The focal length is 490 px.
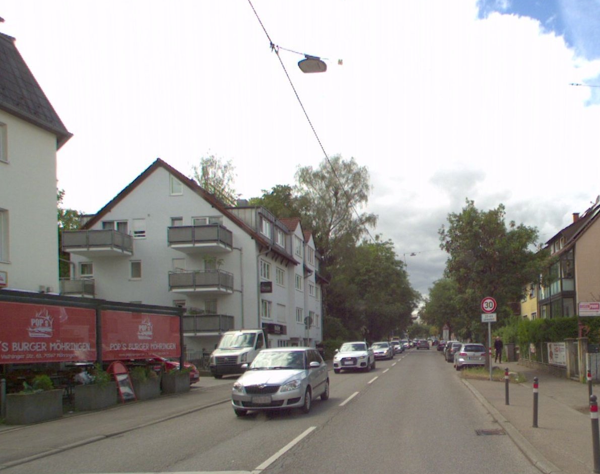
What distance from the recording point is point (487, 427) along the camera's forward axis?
25.0 feet

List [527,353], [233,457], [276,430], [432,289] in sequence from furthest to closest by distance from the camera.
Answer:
[432,289], [527,353], [276,430], [233,457]

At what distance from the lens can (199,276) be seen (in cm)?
3113

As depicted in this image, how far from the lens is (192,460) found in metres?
6.62

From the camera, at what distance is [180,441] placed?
8.25 meters

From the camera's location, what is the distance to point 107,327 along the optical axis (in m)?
14.9

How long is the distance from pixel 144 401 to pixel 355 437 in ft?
28.0

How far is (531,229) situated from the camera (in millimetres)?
19979

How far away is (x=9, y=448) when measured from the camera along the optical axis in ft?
27.5

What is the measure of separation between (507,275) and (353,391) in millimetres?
8501

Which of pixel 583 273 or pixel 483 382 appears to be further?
pixel 583 273

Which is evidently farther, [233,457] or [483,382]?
[483,382]

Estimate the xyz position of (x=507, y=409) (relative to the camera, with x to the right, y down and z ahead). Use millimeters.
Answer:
(4294, 3493, 9190)

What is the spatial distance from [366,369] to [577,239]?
55.5 feet

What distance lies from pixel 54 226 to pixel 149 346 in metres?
6.84

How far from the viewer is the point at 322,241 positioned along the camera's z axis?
56.5 meters

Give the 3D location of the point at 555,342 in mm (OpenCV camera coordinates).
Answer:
(10479, 4076, 18160)

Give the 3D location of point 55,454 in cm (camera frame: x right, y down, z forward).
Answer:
(-359, 325, 786)

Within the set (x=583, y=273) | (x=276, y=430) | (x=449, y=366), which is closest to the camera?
(x=276, y=430)

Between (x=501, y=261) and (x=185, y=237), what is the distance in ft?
63.1

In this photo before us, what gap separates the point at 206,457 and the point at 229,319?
81.6ft

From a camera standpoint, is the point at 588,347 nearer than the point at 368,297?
Yes

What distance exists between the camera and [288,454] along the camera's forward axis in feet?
21.7
